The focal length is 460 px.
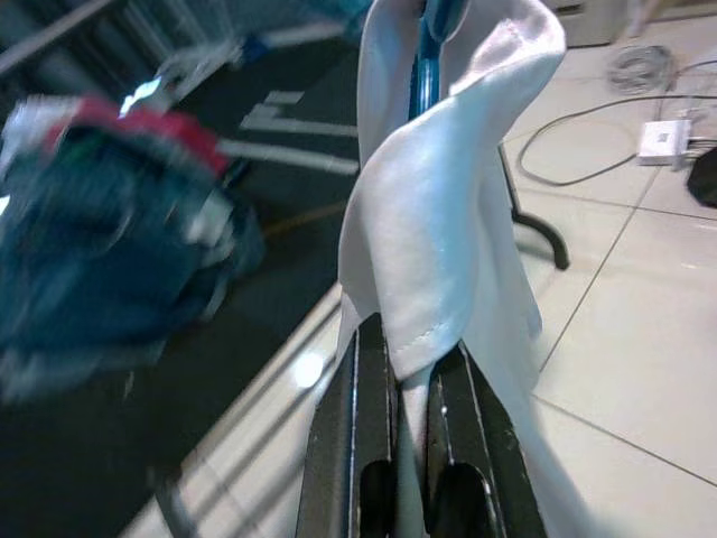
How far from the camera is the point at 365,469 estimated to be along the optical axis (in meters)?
0.064

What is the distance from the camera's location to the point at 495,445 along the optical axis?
0.067m

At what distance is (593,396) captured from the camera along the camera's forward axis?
856 millimetres

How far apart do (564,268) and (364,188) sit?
1.066 meters

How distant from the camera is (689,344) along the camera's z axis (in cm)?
84.2

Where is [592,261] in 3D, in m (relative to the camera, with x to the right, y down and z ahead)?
(0.521, -0.015, 1.029)

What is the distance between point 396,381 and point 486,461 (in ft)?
0.061

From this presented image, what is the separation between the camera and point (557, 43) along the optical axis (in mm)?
103

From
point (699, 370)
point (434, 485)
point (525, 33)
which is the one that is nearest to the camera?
point (434, 485)

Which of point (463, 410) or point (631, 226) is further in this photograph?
point (631, 226)

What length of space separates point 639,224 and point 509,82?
112.5cm

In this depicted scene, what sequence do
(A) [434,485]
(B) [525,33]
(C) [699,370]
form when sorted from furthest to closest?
(C) [699,370], (B) [525,33], (A) [434,485]

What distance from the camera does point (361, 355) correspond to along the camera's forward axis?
78 millimetres

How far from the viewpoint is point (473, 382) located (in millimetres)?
74

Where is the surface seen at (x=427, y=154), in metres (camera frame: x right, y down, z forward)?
(0.011, -0.020, 0.080)

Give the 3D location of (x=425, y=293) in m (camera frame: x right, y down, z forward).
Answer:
(0.011, 0.004, 0.079)

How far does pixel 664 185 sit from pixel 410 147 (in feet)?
4.035

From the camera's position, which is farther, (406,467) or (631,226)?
(631,226)

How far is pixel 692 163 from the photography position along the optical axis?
41.87 inches

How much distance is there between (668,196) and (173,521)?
1.349 m

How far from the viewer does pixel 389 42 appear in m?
0.125
